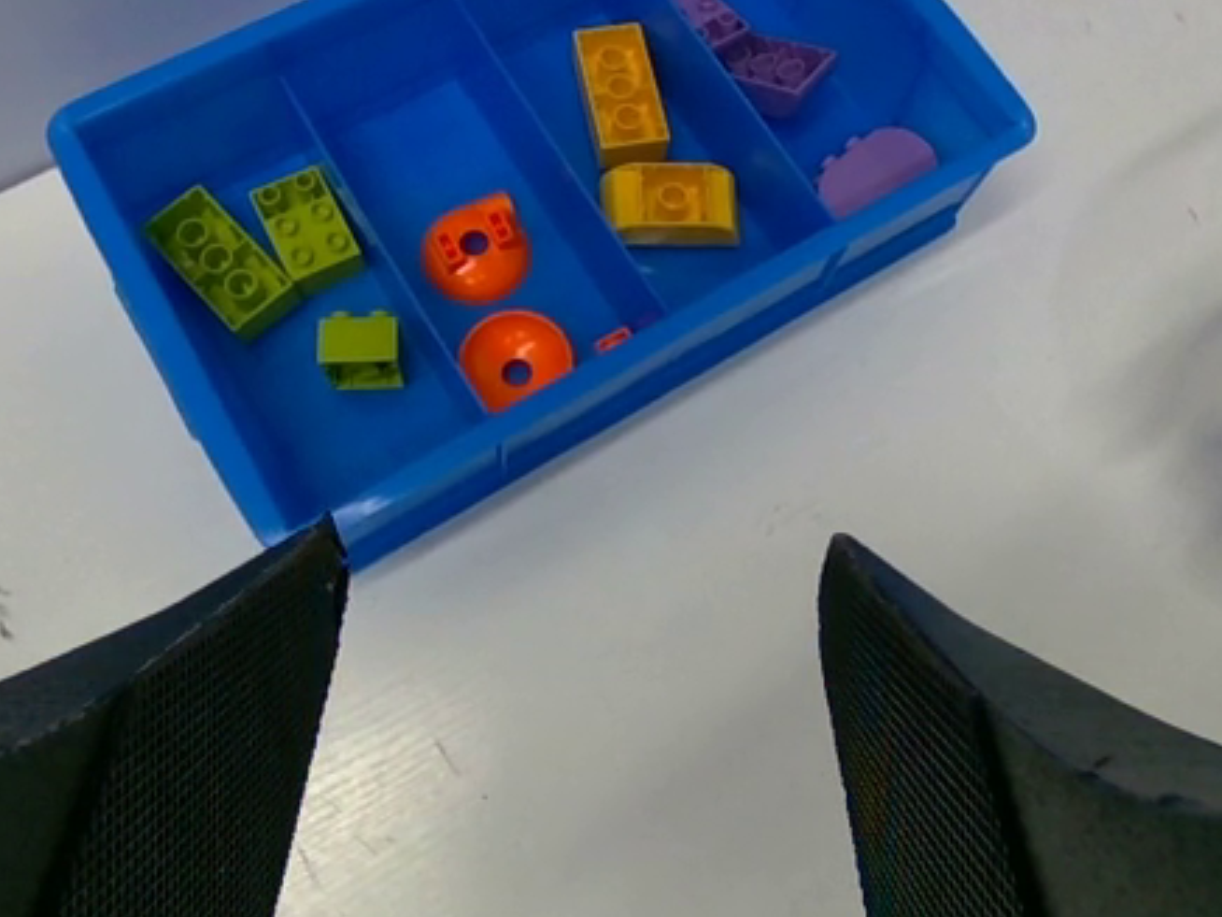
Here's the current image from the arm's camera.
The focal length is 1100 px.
* **camera proximity the bin at pixel x=430, y=492 vs the yellow-orange brick at pixel x=623, y=88:** The bin
* **gripper opening for the yellow-orange brick at pixel x=623, y=88:** 3.4 cm
* **the purple bricks at pixel x=749, y=51 range from camera:** 52.6 cm
* **depth reading for the green bricks at pixel x=312, y=234:** 47.0 cm
